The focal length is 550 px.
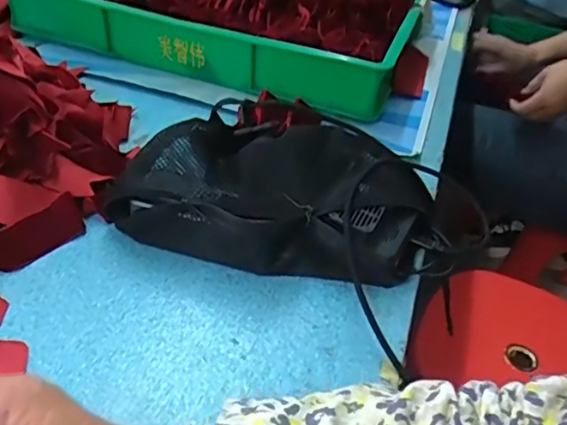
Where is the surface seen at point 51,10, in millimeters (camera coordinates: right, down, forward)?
(-311, -270, 743)

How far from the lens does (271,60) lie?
2.207 ft

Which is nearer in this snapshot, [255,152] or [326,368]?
[326,368]

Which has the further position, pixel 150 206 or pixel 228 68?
pixel 228 68

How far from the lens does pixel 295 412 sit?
32.9cm

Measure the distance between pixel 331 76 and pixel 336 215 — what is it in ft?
0.809

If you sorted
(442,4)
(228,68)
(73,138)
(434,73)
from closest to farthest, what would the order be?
(73,138)
(228,68)
(434,73)
(442,4)

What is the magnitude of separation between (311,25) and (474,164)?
40.0 cm

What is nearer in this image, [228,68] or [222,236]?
[222,236]

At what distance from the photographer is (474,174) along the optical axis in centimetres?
99.7

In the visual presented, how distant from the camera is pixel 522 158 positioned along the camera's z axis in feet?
3.145

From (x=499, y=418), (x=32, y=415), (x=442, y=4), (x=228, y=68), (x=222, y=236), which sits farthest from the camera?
(x=442, y=4)

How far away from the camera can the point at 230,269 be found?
19.02 inches

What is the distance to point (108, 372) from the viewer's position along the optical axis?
1.311 ft

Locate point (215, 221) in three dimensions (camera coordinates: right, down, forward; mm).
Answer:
(-56, 7, 454)

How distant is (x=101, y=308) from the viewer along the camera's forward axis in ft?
1.458

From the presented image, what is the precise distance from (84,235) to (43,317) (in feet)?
0.316

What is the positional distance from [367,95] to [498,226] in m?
0.752

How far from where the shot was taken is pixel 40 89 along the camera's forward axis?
56.1cm

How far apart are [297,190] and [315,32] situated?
1.278ft

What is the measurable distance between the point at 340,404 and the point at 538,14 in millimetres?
1662

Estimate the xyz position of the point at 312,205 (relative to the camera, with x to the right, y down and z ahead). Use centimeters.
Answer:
(2.5, -0.6, 47.6)

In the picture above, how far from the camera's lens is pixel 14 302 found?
1.437ft
